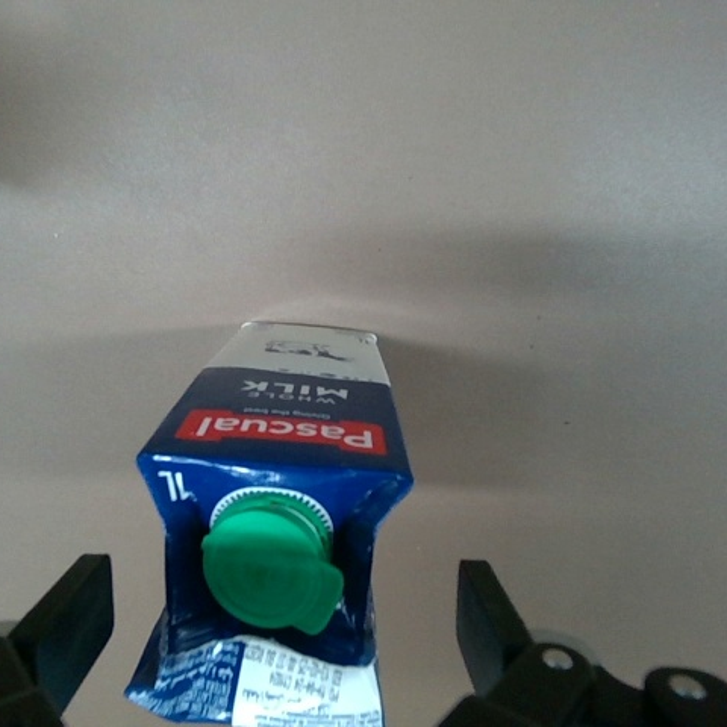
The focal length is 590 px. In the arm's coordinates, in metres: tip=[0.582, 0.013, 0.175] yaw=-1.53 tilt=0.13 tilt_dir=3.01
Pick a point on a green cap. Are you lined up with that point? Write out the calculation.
Green cap: at (268, 571)
Going straight down, the gripper lands at: (285, 591)
Error right in the picture ≈ -0.002 m
Error up in the picture ≈ 0.019 m
Picture right, in the arm's axes = (cos(yaw), sin(yaw)) = (cos(-1.53), sin(-1.53)) = (0.041, -0.999)
Picture up, in the arm's axes = (-sin(yaw), cos(yaw)) = (0.999, 0.041)
Move = error right × picture right + error up × picture up = -0.002 × (0.041, -0.999) + 0.019 × (0.999, 0.041) = (0.019, 0.003) m
Goal = tip + move = (0.582, 0.013) + (0.019, 0.003) = (0.601, 0.016) m
Length of the move = √(0.019² + 0.003²) = 0.019 m
Lined up (within 0.02 m)? 0.019 < 0.02, so yes
